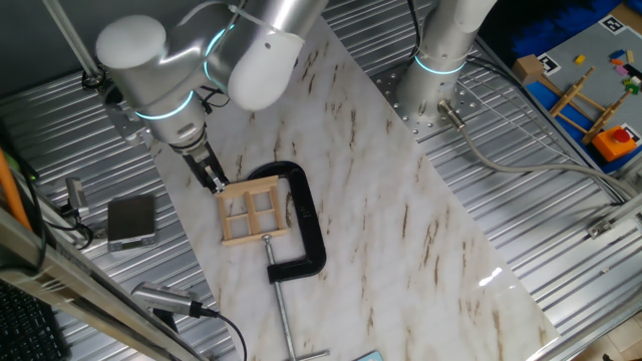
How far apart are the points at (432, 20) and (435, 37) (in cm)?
3.6
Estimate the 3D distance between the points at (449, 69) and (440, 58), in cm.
4.7
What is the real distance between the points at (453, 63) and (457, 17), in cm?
14.4
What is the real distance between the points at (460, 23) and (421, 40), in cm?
11.9
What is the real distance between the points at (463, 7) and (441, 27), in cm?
8.6
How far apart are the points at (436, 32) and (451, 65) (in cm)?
10.1
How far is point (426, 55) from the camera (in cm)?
105.2
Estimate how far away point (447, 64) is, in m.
1.051
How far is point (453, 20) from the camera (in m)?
0.938
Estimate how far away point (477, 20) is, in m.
0.949
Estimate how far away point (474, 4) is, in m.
0.886
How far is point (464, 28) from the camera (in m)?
0.955
